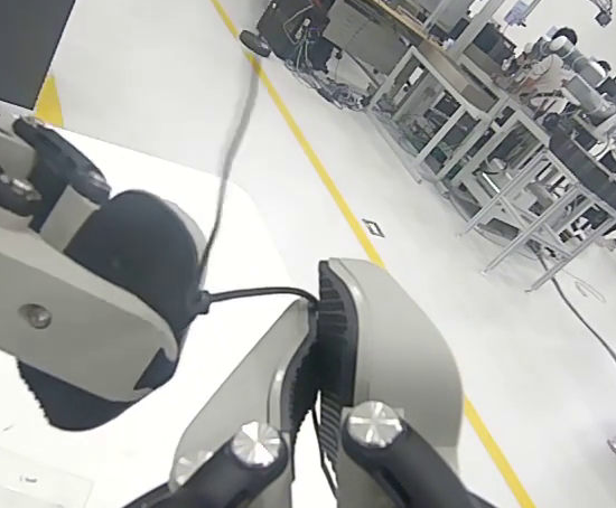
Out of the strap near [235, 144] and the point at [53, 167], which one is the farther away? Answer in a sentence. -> When the strap near [235, 144] and the point at [53, 167] are compared by camera distance, the farther is the strap near [235, 144].
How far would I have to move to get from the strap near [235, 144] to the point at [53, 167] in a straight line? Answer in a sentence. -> The strap near [235, 144] and the point at [53, 167] are 2.68m apart.
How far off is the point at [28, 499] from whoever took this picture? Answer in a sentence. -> The distance between the lens and the point at [28, 499] is 0.36m.
